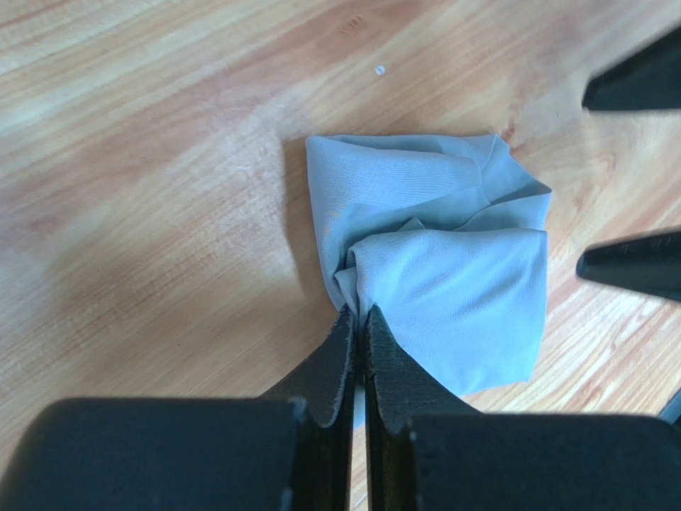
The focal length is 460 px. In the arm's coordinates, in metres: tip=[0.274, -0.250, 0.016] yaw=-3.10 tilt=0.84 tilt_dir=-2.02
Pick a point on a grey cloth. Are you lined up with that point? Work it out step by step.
Grey cloth: at (428, 204)
Where the gripper would land if lowered straight down: (349, 311)
Error right in the picture ~ 0.024 m
Error up in the picture ~ 0.037 m
Picture right, in the arm's axes = (cos(yaw), sin(yaw)) = (cos(-3.10), sin(-3.10)) = (-0.999, -0.042)
Picture up, in the arm's axes = (-sin(yaw), cos(yaw)) = (0.042, -0.999)
Move = error right * picture right + error up * picture up = 0.024 * (-0.999, -0.042) + 0.037 * (0.042, -0.999) = (-0.022, -0.038) m
New position = tip + move = (0.274, -0.250) + (-0.022, -0.038) = (0.252, -0.288) m
Distance to move = sqrt((-0.022)**2 + (-0.038)**2) = 0.044 m
Lined up (within 0.02 m)? 0.044 >= 0.02, so no
